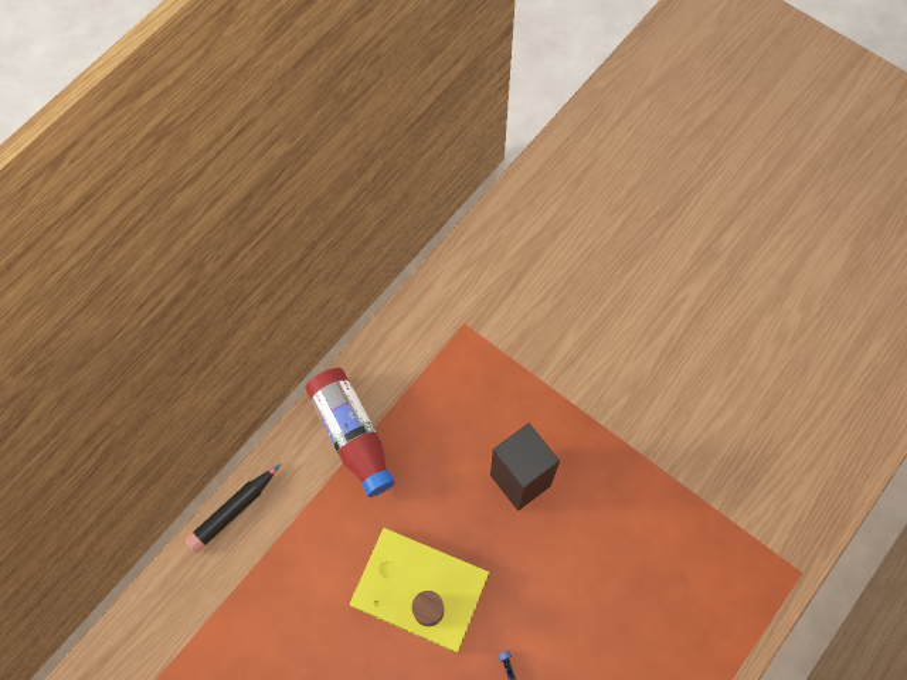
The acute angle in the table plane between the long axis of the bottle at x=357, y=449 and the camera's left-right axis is 62 degrees.
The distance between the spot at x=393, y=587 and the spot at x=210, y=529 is 18.8 centimeters.
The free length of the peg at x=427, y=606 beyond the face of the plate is 3.3 centimeters.
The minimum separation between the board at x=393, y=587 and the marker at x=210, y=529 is 12.4 centimeters.
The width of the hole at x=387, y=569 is 1.7 centimeters.
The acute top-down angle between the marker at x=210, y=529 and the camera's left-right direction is 45 degrees.
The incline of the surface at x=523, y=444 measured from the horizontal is 0 degrees.
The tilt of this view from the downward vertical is 22 degrees.
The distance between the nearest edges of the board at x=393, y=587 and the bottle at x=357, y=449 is 3.4 centimeters.
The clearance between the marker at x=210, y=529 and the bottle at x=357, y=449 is 5.6 centimeters.
